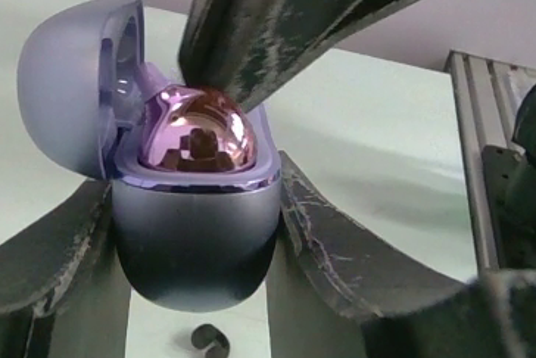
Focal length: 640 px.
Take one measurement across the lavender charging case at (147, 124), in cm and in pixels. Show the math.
Real span: about 5.4 cm
Edge pixels: (69, 8), (257, 286)
Span in the image = sqrt((257 - 69)^2 + (286 - 8)^2) = 336 px
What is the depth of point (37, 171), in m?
0.525
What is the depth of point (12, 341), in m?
0.055
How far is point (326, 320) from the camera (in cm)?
7.4
